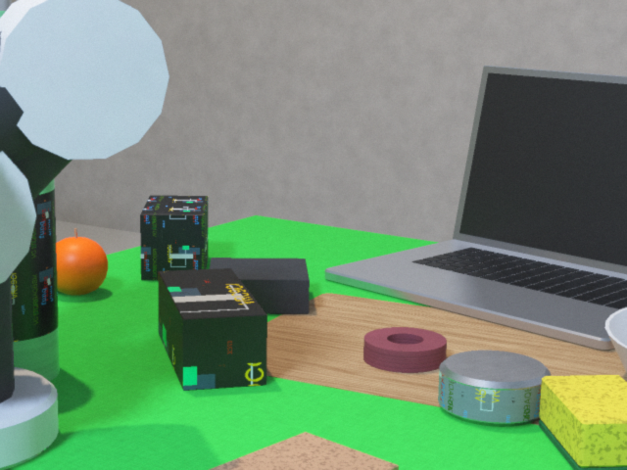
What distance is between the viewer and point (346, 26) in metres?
4.072

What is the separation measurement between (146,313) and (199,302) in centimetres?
19.3

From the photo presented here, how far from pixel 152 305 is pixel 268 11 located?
123.86 inches

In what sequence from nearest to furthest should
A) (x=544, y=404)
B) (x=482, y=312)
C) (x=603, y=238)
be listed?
(x=544, y=404)
(x=482, y=312)
(x=603, y=238)

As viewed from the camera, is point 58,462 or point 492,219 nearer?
point 58,462

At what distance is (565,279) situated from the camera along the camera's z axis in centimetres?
127.2

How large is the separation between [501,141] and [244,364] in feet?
1.948

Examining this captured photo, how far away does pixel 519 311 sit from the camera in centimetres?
114.7

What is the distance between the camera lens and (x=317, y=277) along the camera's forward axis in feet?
4.315

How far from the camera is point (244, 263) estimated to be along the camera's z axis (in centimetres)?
121.8

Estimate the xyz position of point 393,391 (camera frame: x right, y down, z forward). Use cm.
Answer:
(6.4, 12.6, 95.4)

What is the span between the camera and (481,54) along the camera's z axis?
3.847 meters

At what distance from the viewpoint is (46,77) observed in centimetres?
74.8

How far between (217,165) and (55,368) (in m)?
3.493

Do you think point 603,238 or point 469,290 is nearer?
point 469,290

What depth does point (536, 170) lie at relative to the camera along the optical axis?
4.568 ft

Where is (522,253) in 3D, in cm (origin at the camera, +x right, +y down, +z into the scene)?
(24.7, 2.1, 139.7)

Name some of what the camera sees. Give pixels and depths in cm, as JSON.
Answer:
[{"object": "box", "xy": [173, 234], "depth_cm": 127.7}]
